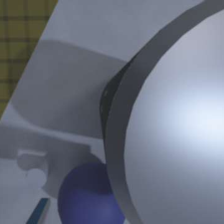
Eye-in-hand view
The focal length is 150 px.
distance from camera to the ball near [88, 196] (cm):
9.8
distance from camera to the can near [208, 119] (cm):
3.5
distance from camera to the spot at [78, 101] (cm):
13.9
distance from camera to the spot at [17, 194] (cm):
14.4
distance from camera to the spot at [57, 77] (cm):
13.5
